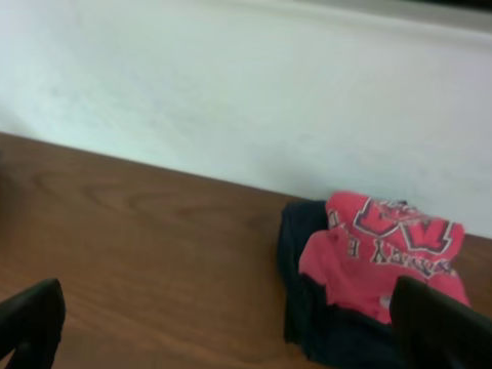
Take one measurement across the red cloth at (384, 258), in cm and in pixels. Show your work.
True span ≈ 22.2 cm
Opposite edges: (312, 234), (462, 285)
Span in pixels = sqrt((462 - 312)^2 + (285 - 234)^2) = 158 px
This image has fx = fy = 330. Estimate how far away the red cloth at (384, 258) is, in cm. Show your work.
Depth = focal length * true span / span in pixels = 330 * 22.2 / 158 = 46.4 cm
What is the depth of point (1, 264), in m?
0.546
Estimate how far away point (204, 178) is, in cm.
71.3
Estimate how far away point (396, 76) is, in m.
0.477
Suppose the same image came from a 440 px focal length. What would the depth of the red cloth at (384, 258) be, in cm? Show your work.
Depth = focal length * true span / span in pixels = 440 * 22.2 / 158 = 61.8 cm
